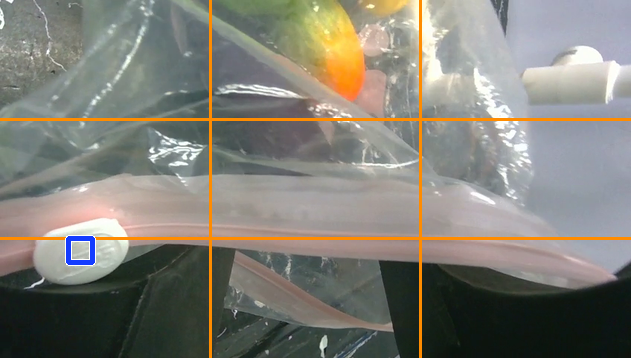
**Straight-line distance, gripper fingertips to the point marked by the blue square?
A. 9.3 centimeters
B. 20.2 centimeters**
A.

